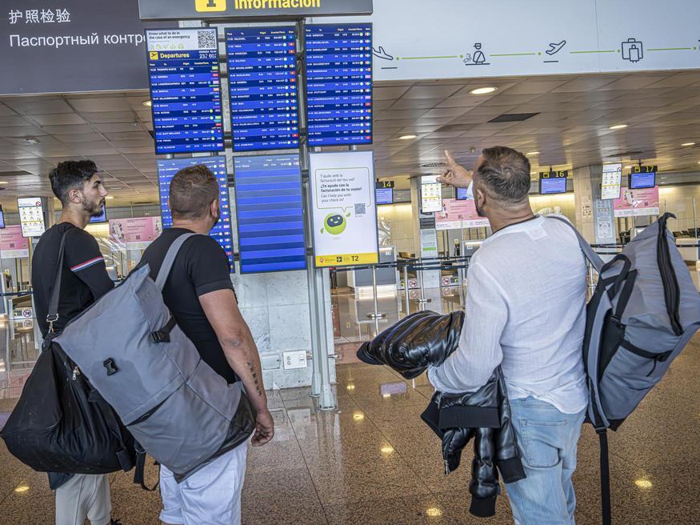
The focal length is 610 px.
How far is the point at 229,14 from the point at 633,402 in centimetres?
360

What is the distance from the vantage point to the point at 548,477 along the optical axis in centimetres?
179

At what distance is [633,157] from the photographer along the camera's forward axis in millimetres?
18796

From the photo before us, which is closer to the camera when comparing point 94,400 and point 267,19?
point 94,400

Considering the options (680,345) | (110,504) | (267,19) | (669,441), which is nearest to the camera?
(680,345)

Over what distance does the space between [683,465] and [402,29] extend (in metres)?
4.48

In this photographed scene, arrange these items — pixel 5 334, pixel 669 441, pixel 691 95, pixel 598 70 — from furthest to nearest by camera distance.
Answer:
pixel 5 334, pixel 691 95, pixel 598 70, pixel 669 441

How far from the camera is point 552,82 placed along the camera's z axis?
7991 millimetres

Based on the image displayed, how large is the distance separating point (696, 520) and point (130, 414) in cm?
258

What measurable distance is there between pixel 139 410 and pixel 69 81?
14.6 ft

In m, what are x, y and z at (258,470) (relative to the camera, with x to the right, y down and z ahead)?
(-0.56, 1.27, 3.75)

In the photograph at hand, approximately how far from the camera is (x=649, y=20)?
650cm

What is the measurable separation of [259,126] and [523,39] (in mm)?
3095

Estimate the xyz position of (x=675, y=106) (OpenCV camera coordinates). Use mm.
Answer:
(5390, -2609, 10549)

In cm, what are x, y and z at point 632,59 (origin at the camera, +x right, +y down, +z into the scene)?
(291, -210, 651)

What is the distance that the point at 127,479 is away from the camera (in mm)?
3737

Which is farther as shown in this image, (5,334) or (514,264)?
(5,334)

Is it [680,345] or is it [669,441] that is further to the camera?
[669,441]

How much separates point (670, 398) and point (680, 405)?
0.20m

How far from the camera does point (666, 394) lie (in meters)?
4.99

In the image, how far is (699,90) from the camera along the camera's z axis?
935 centimetres

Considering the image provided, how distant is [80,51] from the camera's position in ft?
17.0

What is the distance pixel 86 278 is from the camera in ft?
7.42
